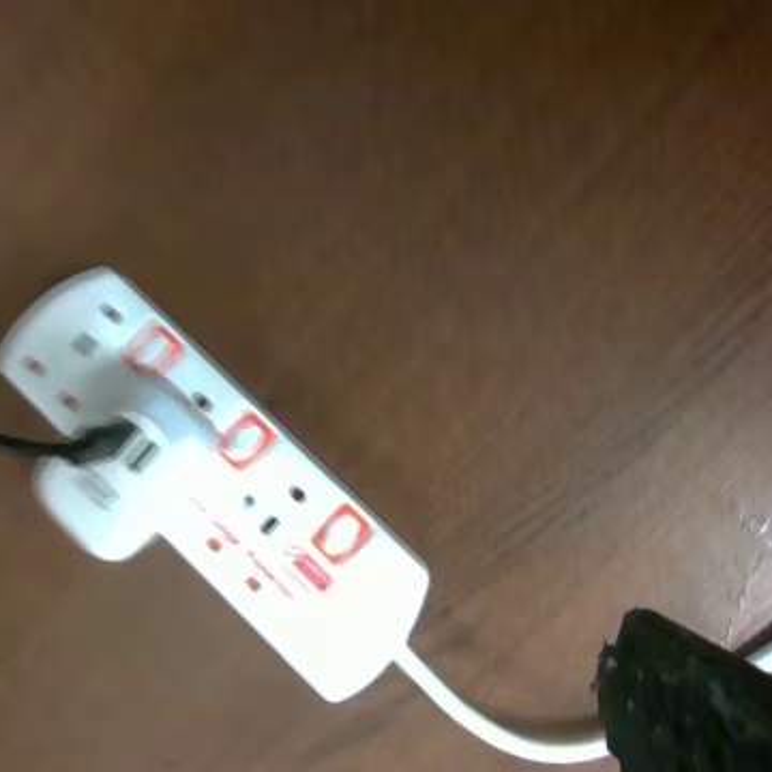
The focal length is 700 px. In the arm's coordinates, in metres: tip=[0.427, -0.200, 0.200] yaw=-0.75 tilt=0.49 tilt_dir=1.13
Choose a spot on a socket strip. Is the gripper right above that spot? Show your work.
Socket strip: pixel (288, 545)
Spot straight below the gripper: (364, 481)
Error right in the image ≈ -0.028 m
Error up in the image ≈ -0.024 m
Image right, in the arm's axes = (cos(yaw), sin(yaw)) = (cos(-0.75), sin(-0.75)) = (0.732, -0.682)
Image up, in the arm's axes = (-sin(yaw), cos(yaw)) = (0.682, 0.732)
Move = error right × image right + error up × image up = -0.028 × (0.732, -0.682) + (-0.024) × (0.682, 0.732) = (-0.037, 0.002) m
Goal = tip + move = (0.427, -0.200) + (-0.037, 0.002) = (0.390, -0.198) m
Distance to move = √((-0.037)² + 0.002²) = 0.037 m
Lined up (within 0.02 m)? 0.037 ≥ 0.02, so no
